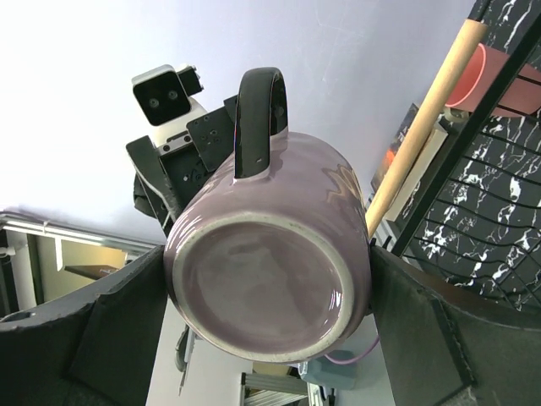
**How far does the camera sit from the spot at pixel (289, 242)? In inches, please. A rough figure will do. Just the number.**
4

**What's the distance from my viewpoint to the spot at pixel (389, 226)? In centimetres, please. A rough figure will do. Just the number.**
72

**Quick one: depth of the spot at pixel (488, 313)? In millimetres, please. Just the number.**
70

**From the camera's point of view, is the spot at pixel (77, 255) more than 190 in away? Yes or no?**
no

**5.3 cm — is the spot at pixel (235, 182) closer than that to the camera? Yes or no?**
no

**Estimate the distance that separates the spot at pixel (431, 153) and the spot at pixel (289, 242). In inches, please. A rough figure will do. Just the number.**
23

